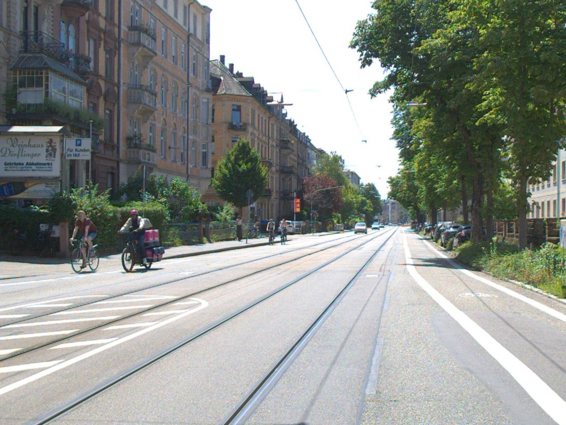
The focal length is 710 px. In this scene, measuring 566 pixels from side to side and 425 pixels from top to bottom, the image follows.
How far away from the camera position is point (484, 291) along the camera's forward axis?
49.1 ft

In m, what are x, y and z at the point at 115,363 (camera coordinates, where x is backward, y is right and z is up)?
(-7.63, -1.77, -1.52)

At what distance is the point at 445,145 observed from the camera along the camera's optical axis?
43.2 metres

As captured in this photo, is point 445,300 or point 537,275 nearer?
point 445,300

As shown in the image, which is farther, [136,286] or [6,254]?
[6,254]

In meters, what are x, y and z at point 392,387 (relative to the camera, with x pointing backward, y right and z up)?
(-6.39, 1.00, -1.52)

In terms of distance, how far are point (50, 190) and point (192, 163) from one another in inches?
1440

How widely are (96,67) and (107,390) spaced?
3984 cm

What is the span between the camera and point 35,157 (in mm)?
27413

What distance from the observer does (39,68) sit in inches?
1337

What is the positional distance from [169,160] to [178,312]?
152 feet

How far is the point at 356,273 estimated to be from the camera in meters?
20.3

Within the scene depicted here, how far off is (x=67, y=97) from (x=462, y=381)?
107 ft

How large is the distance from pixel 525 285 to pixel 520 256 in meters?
3.56

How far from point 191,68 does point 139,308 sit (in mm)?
52165

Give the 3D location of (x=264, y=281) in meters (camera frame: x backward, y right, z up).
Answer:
(-17.69, -0.45, -1.63)

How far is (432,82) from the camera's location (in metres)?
27.8

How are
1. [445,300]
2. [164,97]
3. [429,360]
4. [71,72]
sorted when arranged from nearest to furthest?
[429,360] < [445,300] < [71,72] < [164,97]

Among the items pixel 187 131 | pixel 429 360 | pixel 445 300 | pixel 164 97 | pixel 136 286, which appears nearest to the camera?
pixel 429 360

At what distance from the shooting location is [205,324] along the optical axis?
10.4m

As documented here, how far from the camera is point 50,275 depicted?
771 inches

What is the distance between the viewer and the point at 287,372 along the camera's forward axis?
7.06 m

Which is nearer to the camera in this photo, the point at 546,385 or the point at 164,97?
the point at 546,385
